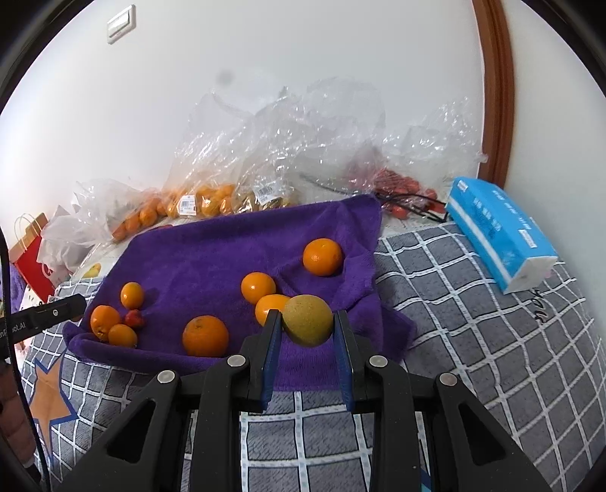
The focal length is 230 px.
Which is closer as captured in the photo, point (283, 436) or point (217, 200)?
point (283, 436)

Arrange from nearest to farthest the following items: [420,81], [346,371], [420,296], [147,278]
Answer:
[346,371] → [420,296] → [147,278] → [420,81]

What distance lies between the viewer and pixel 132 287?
0.722 ft

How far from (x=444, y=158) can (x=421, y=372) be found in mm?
350

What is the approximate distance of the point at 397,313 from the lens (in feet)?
0.63

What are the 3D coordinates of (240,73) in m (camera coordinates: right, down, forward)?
(-0.123, -0.339, 0.317)

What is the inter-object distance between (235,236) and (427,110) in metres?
0.43

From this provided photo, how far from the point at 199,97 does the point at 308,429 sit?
522 millimetres

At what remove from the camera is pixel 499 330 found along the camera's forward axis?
150mm

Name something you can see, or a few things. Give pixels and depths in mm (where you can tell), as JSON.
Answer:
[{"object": "red paper bag", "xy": [32, 257]}, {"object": "orange", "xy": [271, 307]}, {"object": "blue tissue pack", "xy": [499, 236], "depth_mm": 181}, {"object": "purple towel", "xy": [227, 249], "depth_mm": 295}]

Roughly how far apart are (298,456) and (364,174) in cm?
32.8

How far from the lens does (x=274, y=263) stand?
26.1 cm

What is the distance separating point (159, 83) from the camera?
0.985 ft

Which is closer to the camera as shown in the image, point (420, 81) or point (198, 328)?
point (198, 328)

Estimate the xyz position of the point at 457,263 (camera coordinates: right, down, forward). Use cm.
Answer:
(16.5, 0.6, 21.8)

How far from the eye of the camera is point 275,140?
322 millimetres

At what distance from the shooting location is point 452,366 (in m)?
0.14

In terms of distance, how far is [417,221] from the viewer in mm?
295
